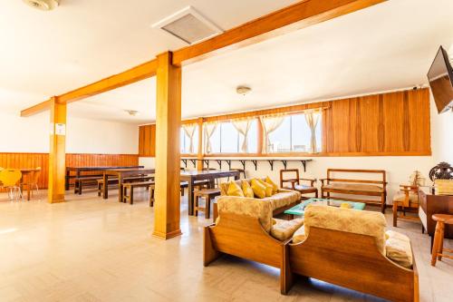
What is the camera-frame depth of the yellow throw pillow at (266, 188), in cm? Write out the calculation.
Edge pixels: (263, 178), (270, 196)
Actual size across the view ≈ 36.8 cm
Size in the image = sqrt((270 - 263)^2 + (196 - 178)^2) = 19 px
Focal length ≈ 240 px
Depth = focal length * actual size / size in the image = 240 * 36.8 / 19 = 464.8 cm
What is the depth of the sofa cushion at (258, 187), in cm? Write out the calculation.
Edge pixels: (254, 178), (262, 198)
Actual size across the view ≈ 39.1 cm
Size in the image = sqrt((262 - 254)^2 + (198 - 178)^2) = 22 px
Depth = focal length * actual size / size in the image = 240 * 39.1 / 22 = 426.5 cm
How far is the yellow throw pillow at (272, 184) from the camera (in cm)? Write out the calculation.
Edge pixels: (267, 176), (276, 193)
Actual size across the view ≈ 39.0 cm
Size in the image = sqrt((276 - 267)^2 + (193 - 176)^2) = 19 px
Depth = focal length * actual size / size in the image = 240 * 39.0 / 19 = 492.6 cm
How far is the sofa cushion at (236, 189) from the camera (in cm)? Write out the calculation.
Edge pixels: (226, 191), (242, 191)
Actual size across the view ≈ 24.9 cm
Size in the image = 242 - 226 = 16 px
Depth = focal length * actual size / size in the image = 240 * 24.9 / 16 = 373.5 cm
